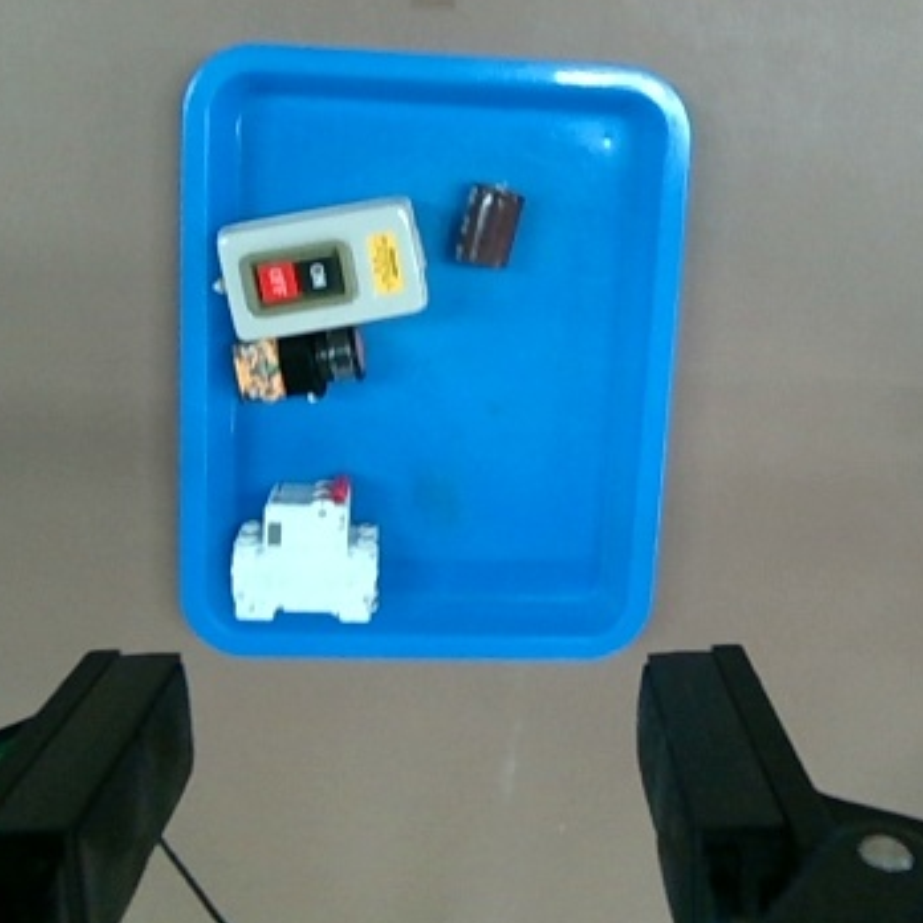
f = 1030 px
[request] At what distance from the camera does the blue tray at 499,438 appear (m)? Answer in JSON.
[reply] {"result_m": 0.591}
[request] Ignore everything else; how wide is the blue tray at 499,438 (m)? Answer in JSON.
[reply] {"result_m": 0.263}
